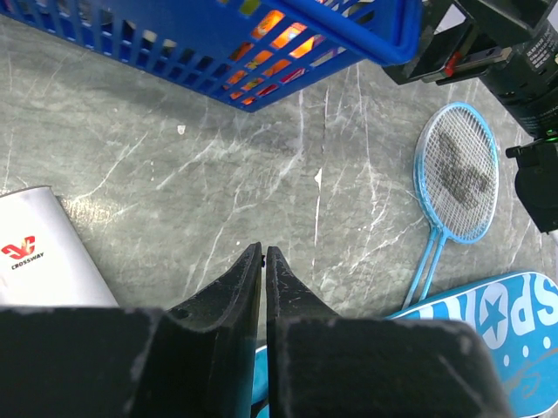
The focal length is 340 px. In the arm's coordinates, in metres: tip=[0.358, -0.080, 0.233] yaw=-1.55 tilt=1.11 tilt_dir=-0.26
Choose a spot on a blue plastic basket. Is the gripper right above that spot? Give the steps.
Blue plastic basket: pixel (183, 41)
Spot straight below the gripper: (166, 258)
Gap right in the image ≈ -0.018 m (measured parallel to the ground, though from here the point appears right of the landing spot)
Gap up in the image ≈ 0.165 m
Image right, in the arm's axes = (cos(yaw), sin(yaw)) = (cos(-1.55), sin(-1.55)) = (0.021, -1.000)
Image up, in the arm's axes = (-sin(yaw), cos(yaw)) = (1.000, 0.021)
Move = gap right × image right + gap up × image up = -0.018 × (0.021, -1.000) + 0.165 × (1.000, 0.021) = (0.165, 0.021) m
New position = tip + move = (0.358, -0.080) + (0.165, 0.021) = (0.523, -0.059) m
Length of the move = √(0.165² + 0.021²) = 0.166 m
Lined up (within 0.02 m)? 0.166 ≥ 0.02, so no
